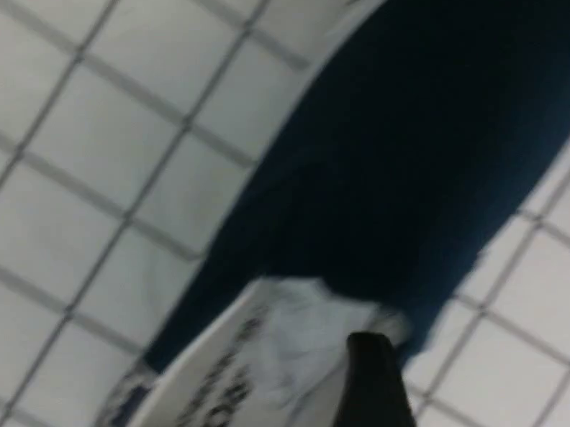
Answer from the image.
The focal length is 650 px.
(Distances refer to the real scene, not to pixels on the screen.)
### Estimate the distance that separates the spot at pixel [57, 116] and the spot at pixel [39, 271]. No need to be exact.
6 cm

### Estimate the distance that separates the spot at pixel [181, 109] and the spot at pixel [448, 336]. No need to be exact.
13 cm

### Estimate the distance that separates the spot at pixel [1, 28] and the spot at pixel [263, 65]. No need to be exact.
9 cm

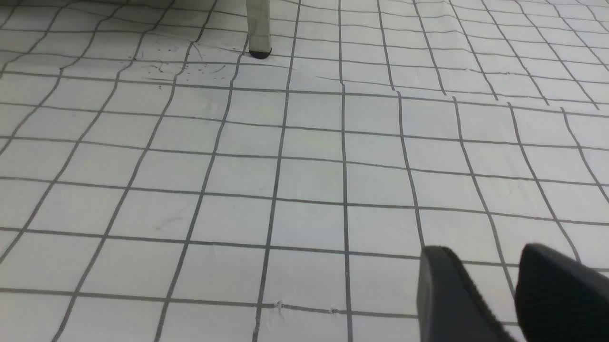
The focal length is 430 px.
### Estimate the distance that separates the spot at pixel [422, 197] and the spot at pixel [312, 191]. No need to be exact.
8 cm

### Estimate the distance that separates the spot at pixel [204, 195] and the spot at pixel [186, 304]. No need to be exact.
8 cm

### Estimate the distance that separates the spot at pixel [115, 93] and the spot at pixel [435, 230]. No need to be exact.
28 cm

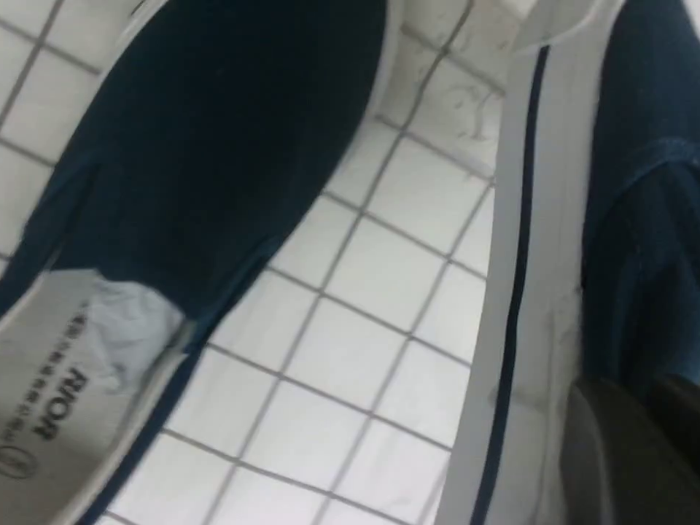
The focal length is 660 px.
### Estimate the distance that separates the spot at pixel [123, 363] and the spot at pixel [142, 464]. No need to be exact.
5 cm

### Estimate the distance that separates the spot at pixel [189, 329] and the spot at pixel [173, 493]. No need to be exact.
8 cm

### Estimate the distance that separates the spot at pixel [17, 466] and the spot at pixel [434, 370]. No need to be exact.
18 cm

